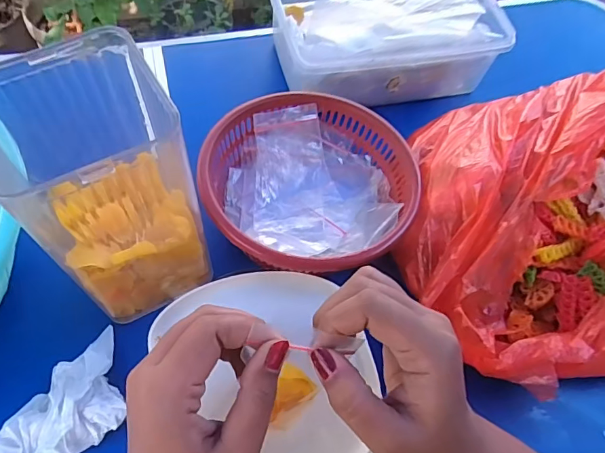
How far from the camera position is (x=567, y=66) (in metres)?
0.663

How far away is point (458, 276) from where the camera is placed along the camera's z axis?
34.3 cm

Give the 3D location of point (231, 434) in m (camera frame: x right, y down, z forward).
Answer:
(-0.035, 0.101, 0.204)

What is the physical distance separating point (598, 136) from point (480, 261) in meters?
0.136

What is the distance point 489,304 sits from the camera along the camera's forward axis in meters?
0.340

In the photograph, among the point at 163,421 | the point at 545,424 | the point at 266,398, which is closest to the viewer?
the point at 163,421

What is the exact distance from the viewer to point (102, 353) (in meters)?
0.330

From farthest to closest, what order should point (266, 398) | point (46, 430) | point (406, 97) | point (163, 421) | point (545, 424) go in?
1. point (406, 97)
2. point (545, 424)
3. point (46, 430)
4. point (266, 398)
5. point (163, 421)

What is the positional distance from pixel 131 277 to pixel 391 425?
0.204 meters

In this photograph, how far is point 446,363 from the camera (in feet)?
0.720

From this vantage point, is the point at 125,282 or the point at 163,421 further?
the point at 125,282

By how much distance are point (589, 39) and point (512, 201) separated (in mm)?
408

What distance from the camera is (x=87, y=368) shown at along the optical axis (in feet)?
1.045

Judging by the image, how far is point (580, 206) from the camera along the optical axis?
0.387 m

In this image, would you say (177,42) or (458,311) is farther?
(177,42)

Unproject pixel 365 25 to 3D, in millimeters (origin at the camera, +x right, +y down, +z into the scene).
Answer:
(62, -207, 504)

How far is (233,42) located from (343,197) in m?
0.270

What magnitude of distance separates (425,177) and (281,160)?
0.127 meters

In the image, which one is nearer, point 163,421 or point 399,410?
point 163,421

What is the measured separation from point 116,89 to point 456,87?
0.384m

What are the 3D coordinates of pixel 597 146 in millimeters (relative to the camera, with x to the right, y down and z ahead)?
(221, -57, 370)

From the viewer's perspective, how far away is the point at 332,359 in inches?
8.91

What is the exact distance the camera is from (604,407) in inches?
14.37
